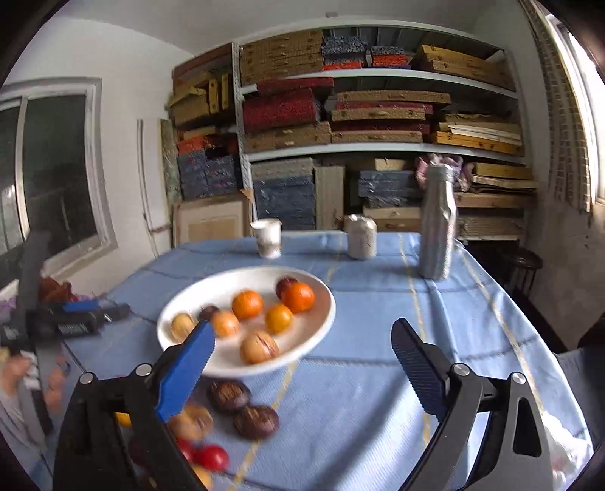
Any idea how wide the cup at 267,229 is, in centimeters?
5.9 centimeters
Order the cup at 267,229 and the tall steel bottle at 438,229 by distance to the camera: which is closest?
The tall steel bottle
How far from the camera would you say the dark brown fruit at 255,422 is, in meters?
0.163 meters
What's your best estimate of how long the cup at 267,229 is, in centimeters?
10.3 centimeters
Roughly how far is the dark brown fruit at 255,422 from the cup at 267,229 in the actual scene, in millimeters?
437 millimeters
